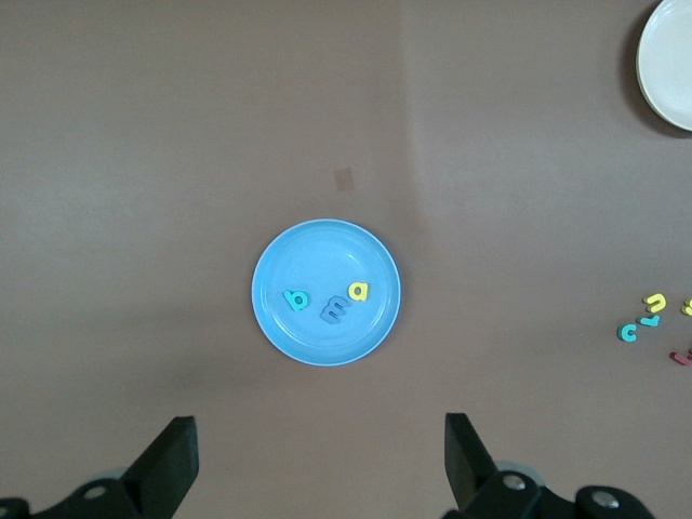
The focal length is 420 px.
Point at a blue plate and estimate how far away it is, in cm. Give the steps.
Pixel: (322, 319)
Opposite edges: (252, 293), (400, 293)
Span in the image = 400 - 252 = 148 px
Physical span: about 19.8 cm
Depth = focal length * physical span / span in the image = 420 * 19.8 / 148 = 56.2 cm
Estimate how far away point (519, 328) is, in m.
0.592
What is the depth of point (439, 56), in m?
0.560
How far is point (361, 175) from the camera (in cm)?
57.1
